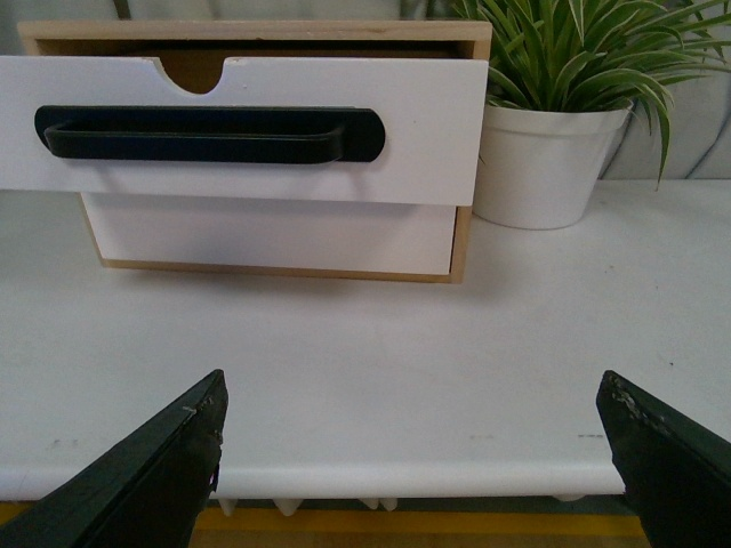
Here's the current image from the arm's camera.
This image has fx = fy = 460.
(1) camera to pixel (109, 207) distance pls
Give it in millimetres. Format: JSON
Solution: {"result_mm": 403}
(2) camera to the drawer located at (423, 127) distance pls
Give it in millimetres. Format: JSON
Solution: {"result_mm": 251}
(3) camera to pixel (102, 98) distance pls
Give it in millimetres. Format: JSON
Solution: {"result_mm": 263}
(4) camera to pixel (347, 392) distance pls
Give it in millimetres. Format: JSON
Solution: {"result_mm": 305}
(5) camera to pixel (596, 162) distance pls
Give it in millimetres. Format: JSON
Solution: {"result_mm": 486}
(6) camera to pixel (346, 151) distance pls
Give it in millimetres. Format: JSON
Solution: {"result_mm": 257}
